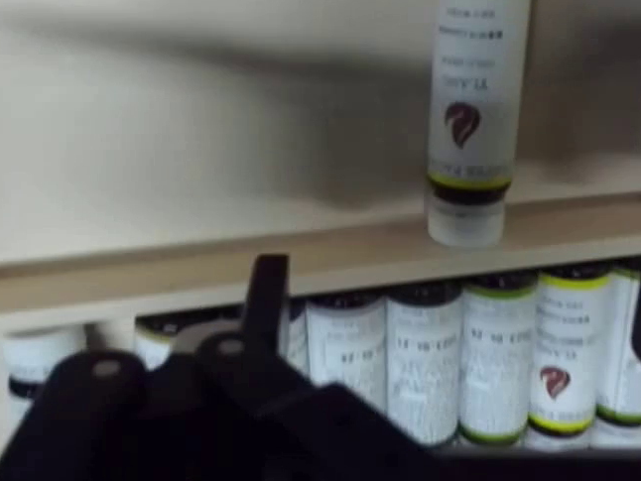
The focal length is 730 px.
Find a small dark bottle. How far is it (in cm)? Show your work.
Pixel: (477, 76)
Opposite edges: (431, 96), (521, 102)
Size in pixels = sqrt((521 - 431)^2 + (102 - 96)^2) = 90 px
Actual size: about 2.4 cm
Distance = focal length * actual size / size in pixels = 730 * 2.4 / 90 = 19.5 cm
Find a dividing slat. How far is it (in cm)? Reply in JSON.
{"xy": [90, 286], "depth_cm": 20.6}
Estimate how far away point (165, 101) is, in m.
0.197
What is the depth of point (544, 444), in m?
0.244
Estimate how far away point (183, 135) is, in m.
0.201
